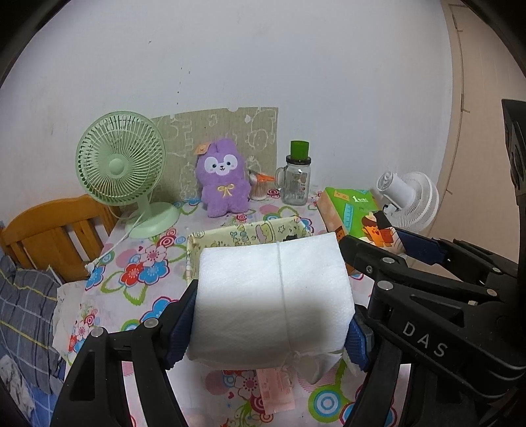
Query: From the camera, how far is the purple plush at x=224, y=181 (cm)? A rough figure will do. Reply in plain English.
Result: The purple plush at x=224, y=181 has a depth from the camera of 51 centimetres.
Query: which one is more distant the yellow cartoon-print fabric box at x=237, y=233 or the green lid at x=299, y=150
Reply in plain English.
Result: Of the yellow cartoon-print fabric box at x=237, y=233 and the green lid at x=299, y=150, the more distant from the viewpoint is the green lid.
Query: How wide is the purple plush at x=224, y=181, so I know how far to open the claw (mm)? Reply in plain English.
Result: The span of the purple plush at x=224, y=181 from edge to edge is 124 millimetres.
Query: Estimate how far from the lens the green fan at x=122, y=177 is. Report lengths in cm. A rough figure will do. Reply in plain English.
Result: The green fan at x=122, y=177 lies at roughly 32 centimetres from the camera.
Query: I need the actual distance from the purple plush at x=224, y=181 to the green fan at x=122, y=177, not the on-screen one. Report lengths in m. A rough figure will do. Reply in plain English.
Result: The estimated distance from the green fan at x=122, y=177 to the purple plush at x=224, y=181 is 0.26 metres.
